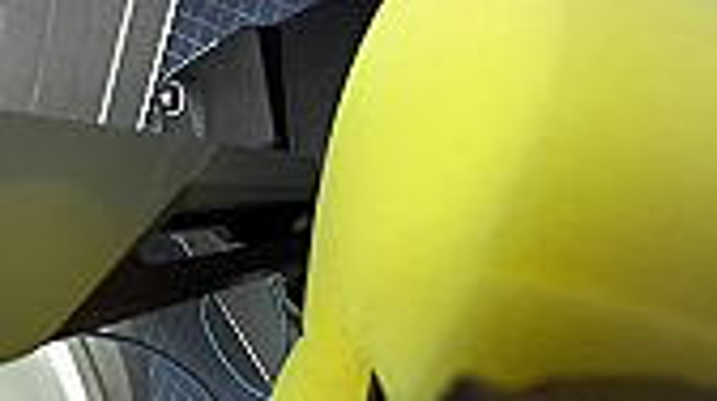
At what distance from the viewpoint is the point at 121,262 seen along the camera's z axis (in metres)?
0.14

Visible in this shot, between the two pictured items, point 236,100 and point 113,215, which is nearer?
point 113,215

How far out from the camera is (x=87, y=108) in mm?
1056

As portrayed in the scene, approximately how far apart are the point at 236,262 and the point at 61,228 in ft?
0.27

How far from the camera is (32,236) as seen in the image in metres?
0.12

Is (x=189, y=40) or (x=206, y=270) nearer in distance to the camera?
(x=206, y=270)

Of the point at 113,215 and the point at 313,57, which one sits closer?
the point at 113,215

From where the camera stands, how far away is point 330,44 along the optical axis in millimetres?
508

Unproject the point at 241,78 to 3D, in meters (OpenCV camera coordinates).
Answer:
(-0.153, -0.178, 0.531)

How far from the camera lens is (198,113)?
566 millimetres

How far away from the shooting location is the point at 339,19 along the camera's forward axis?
1.658 ft

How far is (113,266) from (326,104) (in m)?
0.40

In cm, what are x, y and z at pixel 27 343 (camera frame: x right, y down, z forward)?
(-9.3, 4.1, 10.8)

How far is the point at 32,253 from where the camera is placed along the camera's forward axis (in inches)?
4.66

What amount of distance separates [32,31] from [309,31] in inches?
31.15

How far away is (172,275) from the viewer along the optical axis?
161 millimetres

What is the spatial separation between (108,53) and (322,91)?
85.7 centimetres

